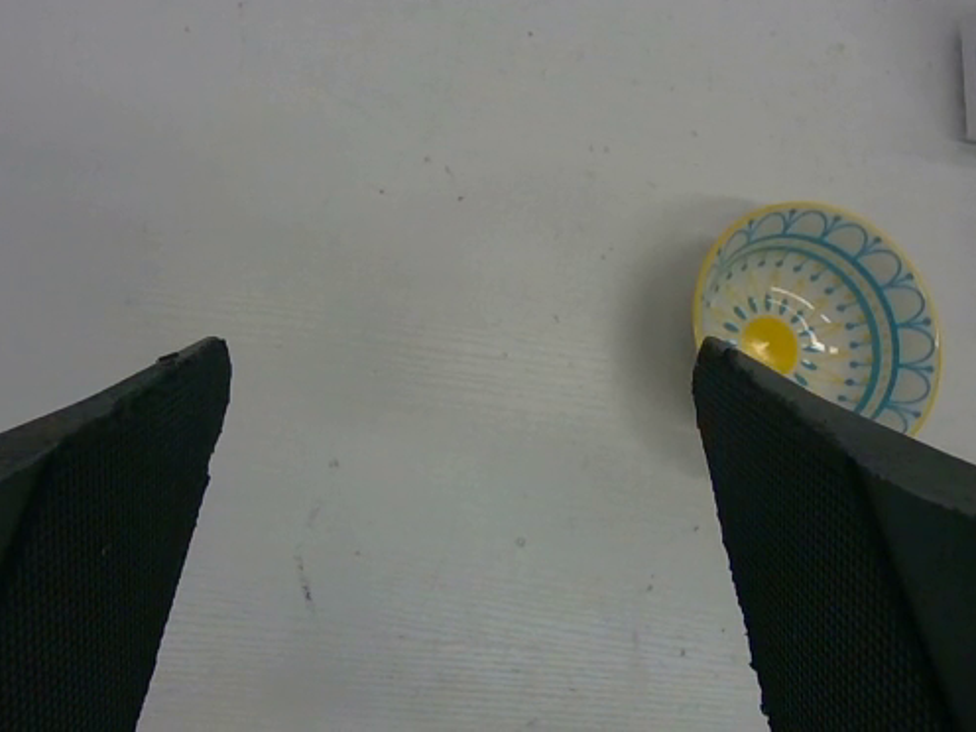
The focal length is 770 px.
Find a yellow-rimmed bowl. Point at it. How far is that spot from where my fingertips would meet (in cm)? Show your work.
Where the fingertips would meet: pixel (452, 392), depth ≈ 14.8 cm
Yellow-rimmed bowl: pixel (803, 284), depth ≈ 39.0 cm
Forward = object depth - fingertip depth = 39.0 - 14.8 = 24.2 cm
Right of the fingertips ≈ 16.6 cm
Down from the fingertips ≈ -1.5 cm
Distance = sqrt(forward^2 + right^2 + down^2) = sqrt(24.2^2 + 16.6^2 + (-1.5)^2) = 29.4 cm
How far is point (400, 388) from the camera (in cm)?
35.9
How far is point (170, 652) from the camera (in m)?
0.317
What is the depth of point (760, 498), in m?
0.109
